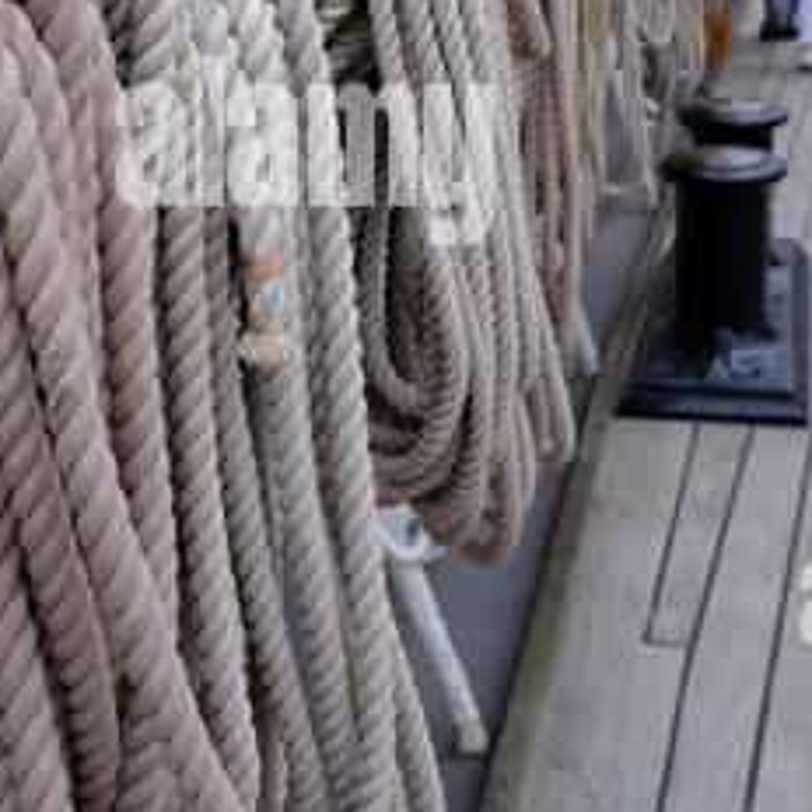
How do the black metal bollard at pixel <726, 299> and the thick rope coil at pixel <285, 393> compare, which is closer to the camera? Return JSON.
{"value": "thick rope coil"}
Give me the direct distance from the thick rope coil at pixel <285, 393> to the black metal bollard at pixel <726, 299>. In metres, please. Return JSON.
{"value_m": 2.21}
